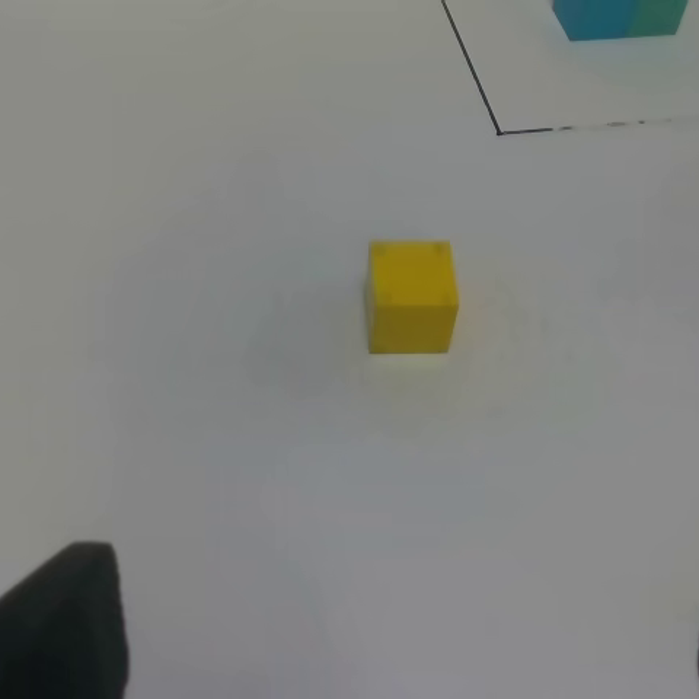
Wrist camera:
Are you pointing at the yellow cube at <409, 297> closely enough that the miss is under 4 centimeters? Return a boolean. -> False
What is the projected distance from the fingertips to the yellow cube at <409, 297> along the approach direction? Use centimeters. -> 28.7 centimeters.
